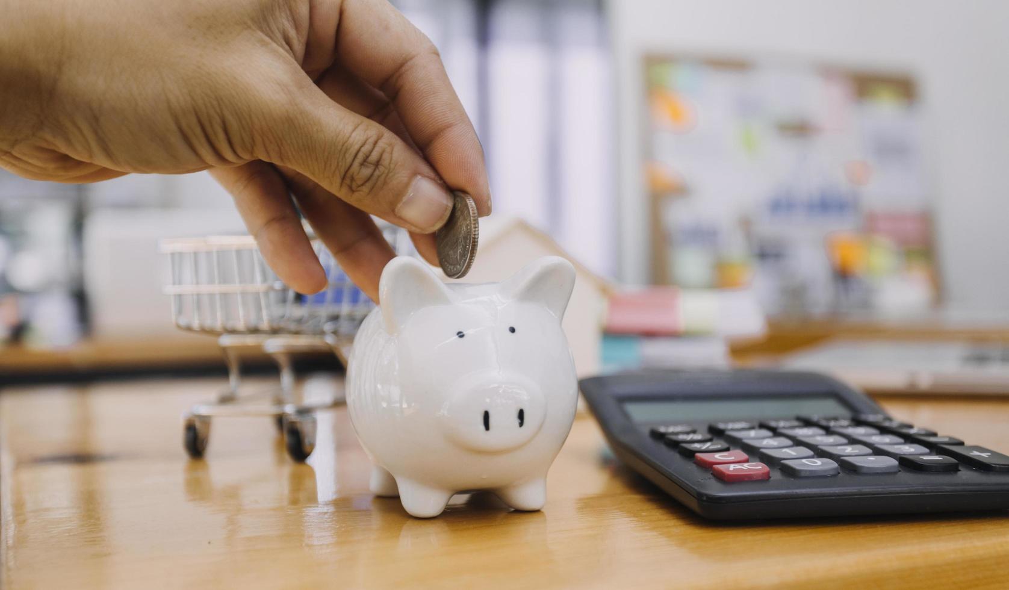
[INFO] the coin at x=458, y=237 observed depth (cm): 26.8
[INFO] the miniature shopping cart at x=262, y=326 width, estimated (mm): 87
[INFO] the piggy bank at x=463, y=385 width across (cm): 5.8
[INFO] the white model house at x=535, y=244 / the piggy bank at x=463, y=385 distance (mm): 137
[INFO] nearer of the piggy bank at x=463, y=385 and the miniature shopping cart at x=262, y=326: piggy bank
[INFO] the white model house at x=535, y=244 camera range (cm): 35.9
